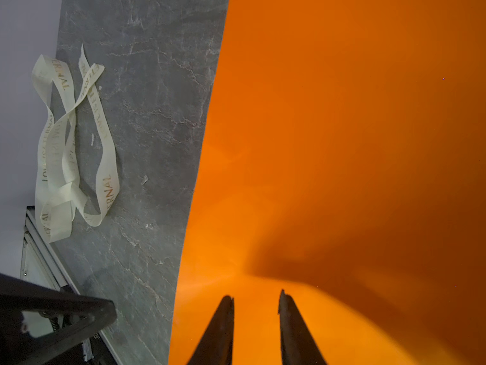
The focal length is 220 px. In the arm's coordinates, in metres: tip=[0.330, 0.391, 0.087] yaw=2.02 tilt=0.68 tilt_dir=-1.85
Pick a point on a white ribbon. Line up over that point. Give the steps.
White ribbon: at (59, 196)
Where the gripper would land: (305, 255)
Offset right in the image ≈ -0.387 m
Offset up in the image ≈ 0.024 m
Image right, in the arm's axes = (cos(yaw), sin(yaw)) = (cos(2.02), sin(2.02)) = (-0.434, 0.901)
Image up, in the arm's axes = (-sin(yaw), cos(yaw)) = (-0.901, -0.434)
Move = offset right · image right + offset up · image up = -0.387 · (-0.434, 0.901) + 0.024 · (-0.901, -0.434) = (0.146, -0.359) m
Target = tip + move = (0.330, 0.391) + (0.146, -0.359) = (0.476, 0.032) m
Length of the move = √(0.146² + (-0.359)²) = 0.388 m
Already lined up (within 0.02 m)? 0.388 ≥ 0.02, so no
